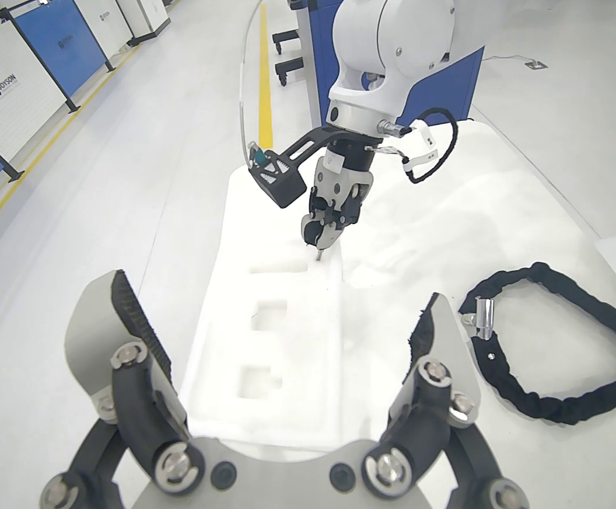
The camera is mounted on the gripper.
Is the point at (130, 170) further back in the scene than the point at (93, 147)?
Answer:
no
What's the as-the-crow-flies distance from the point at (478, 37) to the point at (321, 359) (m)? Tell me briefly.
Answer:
Roughly 0.375m.
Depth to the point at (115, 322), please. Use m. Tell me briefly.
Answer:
I'd estimate 0.081m.
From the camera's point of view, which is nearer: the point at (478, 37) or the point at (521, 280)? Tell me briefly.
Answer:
The point at (478, 37), by the look of it.
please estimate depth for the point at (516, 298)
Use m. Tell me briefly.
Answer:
Looks like 0.386m.
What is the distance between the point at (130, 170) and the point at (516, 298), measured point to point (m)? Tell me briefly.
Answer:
The distance is about 2.486m.
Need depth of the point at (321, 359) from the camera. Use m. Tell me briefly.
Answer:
0.340m, roughly.
